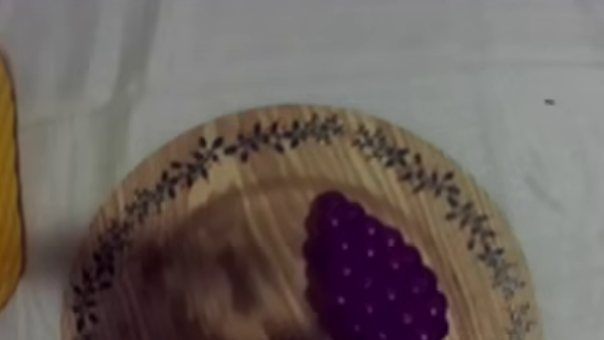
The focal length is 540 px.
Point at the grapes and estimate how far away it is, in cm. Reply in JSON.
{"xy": [374, 285], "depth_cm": 37.2}
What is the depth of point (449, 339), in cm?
37.3
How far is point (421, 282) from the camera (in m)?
0.376
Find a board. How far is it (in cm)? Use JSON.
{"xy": [175, 313], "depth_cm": 35.0}
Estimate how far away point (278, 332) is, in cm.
36.2
